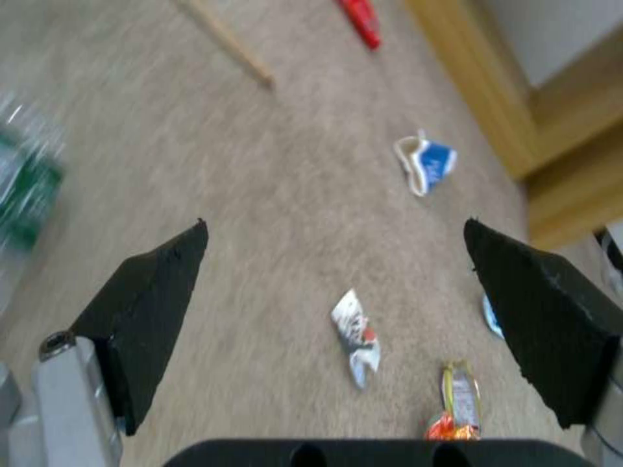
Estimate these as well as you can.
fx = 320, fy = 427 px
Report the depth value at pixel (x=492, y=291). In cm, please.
10.5 centimeters.

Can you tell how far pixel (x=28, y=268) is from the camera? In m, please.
0.249 meters.

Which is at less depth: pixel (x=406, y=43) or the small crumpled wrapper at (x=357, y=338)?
The small crumpled wrapper at (x=357, y=338).

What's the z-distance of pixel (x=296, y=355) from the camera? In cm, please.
35.3 centimeters.

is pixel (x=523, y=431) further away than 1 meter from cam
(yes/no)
No.

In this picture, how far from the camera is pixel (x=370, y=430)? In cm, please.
37.9 centimeters.

